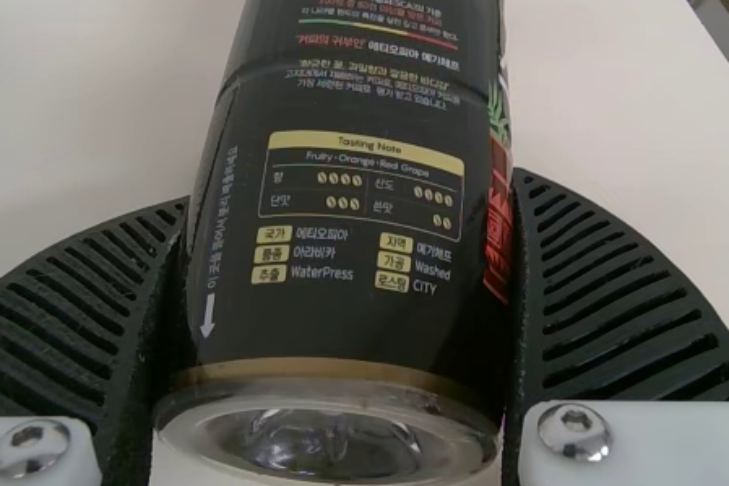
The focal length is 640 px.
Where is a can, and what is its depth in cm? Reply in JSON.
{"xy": [345, 275], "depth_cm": 9.0}
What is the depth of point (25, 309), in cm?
8.6
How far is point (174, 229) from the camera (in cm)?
10.6
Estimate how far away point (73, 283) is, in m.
0.092
